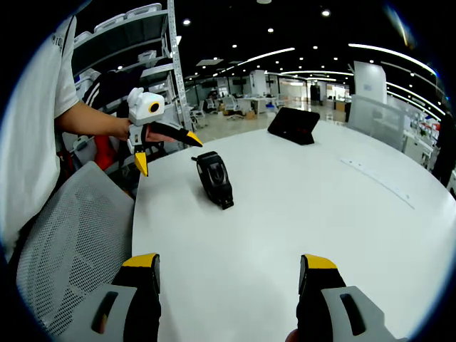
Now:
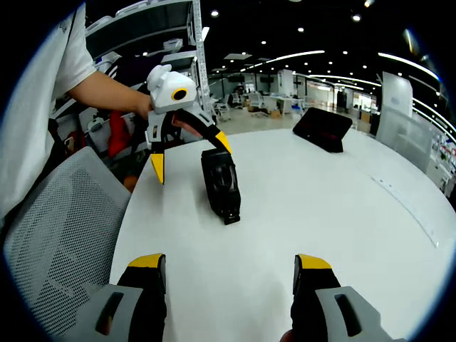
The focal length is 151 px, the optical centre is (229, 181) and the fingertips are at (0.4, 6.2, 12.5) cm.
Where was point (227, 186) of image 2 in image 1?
[221, 179]
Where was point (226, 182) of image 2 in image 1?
[220, 176]
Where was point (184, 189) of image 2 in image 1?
[183, 188]
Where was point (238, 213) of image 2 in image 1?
[232, 199]
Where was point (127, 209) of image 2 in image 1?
[135, 214]
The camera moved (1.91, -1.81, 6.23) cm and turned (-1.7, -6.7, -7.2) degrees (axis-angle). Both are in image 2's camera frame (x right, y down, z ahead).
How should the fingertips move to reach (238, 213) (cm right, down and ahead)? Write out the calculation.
Match in image 1: (232, 199)
Lens distortion: small
Corrected for the turn = (232, 199) rotated by (1.7, 6.7, 7.2) degrees = (248, 196)
Parallax in y = 196 - 213 = -17 px
Pixels from centre = 196 - 181 = 15 px
Depth = (focal length · move down - pixels from centre · move ahead) / parallax = (151 · (-1.81) - 15 · 6.23) / (-17) = (-273.31 - 93.45) / (-17) = -366.76 / (-17) = 21.6 cm
Right of the camera = (x - centre x) · depth / focal length = (238 - 229) · 21.6 / 151 = 1.3 cm
Down from the camera = (y - centre y) · depth / focal length = (213 - 181) · 21.6 / 151 = 4.6 cm
From the fingertips = (right, down, depth) - fingertips = (1.3, 4.6, 21.6) - (0.4, 6.2, 12.5) = (0.9, -1.6, 9.1) cm
Is that point where the fingertips would close? no
